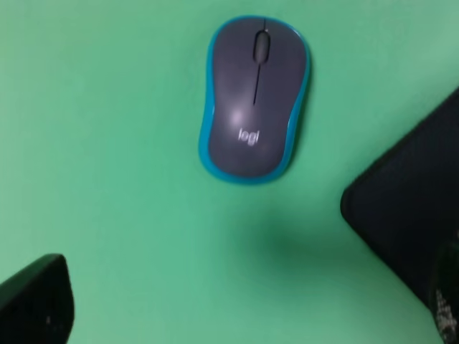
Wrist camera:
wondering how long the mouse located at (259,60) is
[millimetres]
97
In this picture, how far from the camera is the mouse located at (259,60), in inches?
9.5
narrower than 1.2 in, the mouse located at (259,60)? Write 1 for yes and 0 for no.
0
